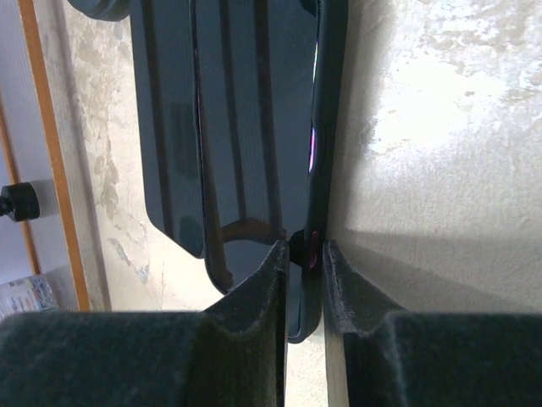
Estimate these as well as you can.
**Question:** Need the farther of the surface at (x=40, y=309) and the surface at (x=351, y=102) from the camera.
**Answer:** The surface at (x=40, y=309)

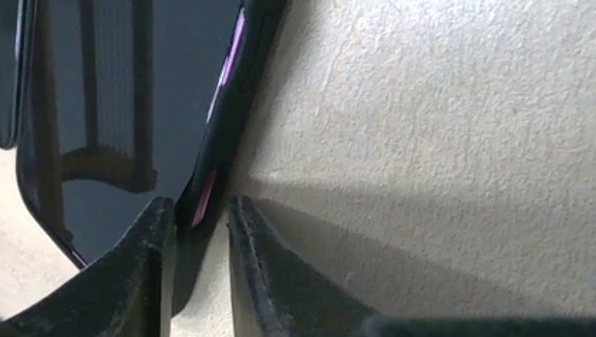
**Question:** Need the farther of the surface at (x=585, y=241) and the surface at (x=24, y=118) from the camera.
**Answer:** The surface at (x=24, y=118)

